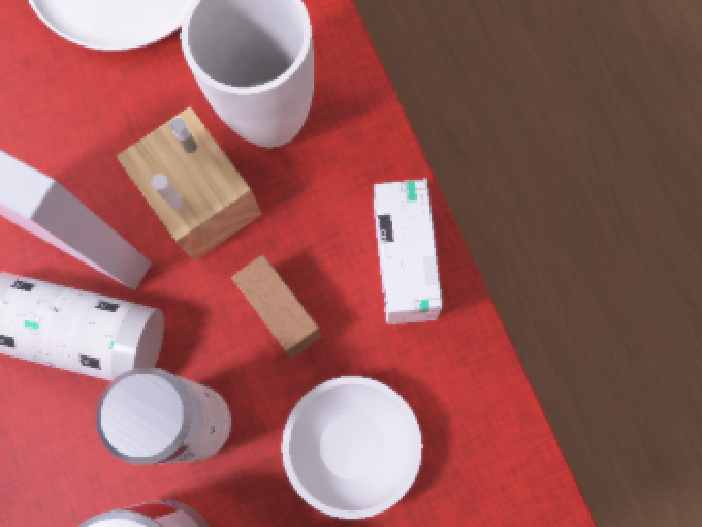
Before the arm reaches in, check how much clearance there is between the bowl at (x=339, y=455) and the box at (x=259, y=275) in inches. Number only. 1.2
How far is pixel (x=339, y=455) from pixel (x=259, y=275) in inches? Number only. 5.4
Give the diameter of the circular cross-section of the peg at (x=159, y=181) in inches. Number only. 0.4
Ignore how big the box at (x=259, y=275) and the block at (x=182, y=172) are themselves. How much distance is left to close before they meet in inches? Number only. 1.4
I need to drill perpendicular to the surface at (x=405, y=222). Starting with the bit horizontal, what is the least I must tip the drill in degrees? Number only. 90
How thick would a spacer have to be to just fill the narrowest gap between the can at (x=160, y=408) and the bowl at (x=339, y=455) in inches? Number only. 1.6
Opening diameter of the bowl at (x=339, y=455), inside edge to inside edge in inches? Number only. 3.3
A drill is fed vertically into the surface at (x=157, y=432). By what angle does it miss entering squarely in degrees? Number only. 0
